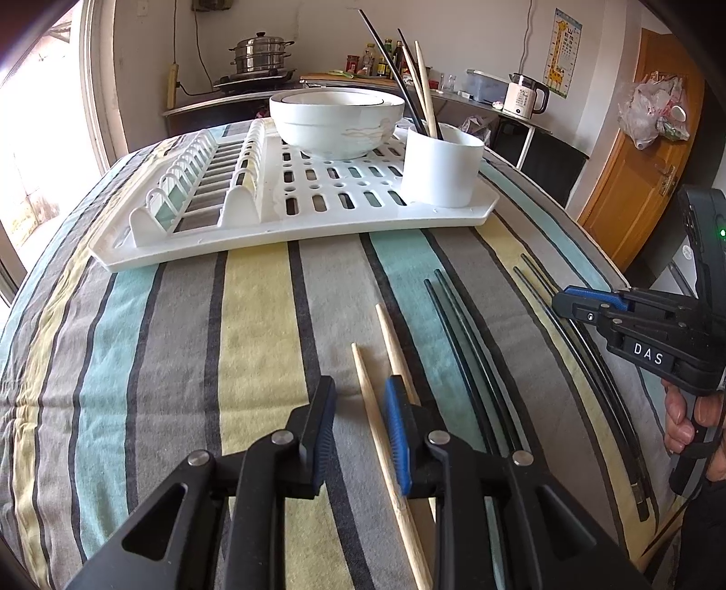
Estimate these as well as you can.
Quick one: depth of pixel (149, 304)? In m, please.

0.147m

At what distance from the camera does the tablecloth at (254, 317) appear? In m, please.

0.149m

Estimate the distance that separates the wooden chopstick at (370, 408) and the tablecloth at (254, 317). In m, please.

0.080m

How far do you reckon pixel (243, 378) is from pixel (481, 343)? In m, please.

0.131m

Depth-wise, pixel (522, 459) or the wooden chopstick at (370, 408): which comes first?

pixel (522, 459)

From this vantage point, how far off is pixel (255, 314)? In m, please.

0.151m

